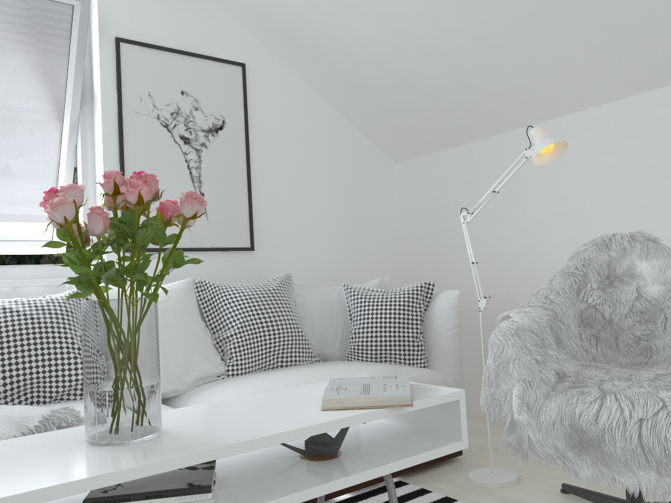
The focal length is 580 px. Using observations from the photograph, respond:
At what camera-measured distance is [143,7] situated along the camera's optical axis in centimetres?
299

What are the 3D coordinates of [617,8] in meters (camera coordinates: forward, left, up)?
(2.35, -1.14, 0.98)

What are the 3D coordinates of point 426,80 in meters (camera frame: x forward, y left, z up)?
(3.14, -0.49, 0.93)

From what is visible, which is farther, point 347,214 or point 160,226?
point 347,214

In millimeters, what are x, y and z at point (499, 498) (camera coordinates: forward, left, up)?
(2158, -609, -916)

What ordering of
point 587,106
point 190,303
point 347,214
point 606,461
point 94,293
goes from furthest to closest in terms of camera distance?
point 347,214 → point 587,106 → point 190,303 → point 606,461 → point 94,293

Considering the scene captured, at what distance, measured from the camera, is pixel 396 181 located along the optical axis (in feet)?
13.0

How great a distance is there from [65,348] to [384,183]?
7.75 feet

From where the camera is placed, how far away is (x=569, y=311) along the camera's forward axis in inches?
84.9

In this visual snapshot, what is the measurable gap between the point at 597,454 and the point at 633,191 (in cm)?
155

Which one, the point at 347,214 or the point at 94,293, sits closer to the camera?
the point at 94,293

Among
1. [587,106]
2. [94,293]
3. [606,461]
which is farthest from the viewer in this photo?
[587,106]

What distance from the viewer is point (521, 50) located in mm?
2724

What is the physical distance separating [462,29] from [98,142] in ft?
6.05

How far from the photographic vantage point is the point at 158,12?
3.04 metres

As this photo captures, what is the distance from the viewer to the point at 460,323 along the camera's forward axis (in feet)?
8.84

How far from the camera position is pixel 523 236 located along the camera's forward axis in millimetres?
3192

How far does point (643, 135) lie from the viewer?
2674mm

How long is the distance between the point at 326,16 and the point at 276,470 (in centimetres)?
236

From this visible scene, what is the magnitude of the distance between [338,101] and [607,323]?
214cm

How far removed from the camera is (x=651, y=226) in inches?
104

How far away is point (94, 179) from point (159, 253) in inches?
68.2
